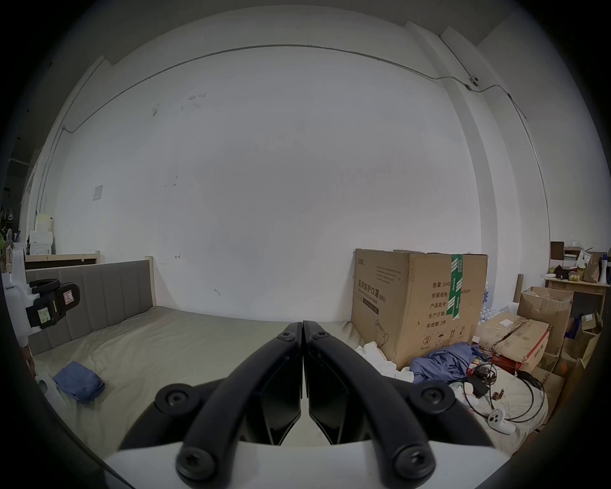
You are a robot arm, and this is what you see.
[request] Now find how far the point at column 342, row 194 is from the crumpled blue garment located at column 443, row 360. Tell me briefly.
[reply] Around 109.1 centimeters, point to point.
[request] which one is more distant the crumpled blue garment located at column 443, row 360 or the point at column 167, row 201
Tell me briefly.
[reply] Probably the point at column 167, row 201.
[request] I need to know which is nearer the camera, the point at column 194, row 368 or the point at column 284, row 182. Tell me briefly.
[reply] the point at column 194, row 368
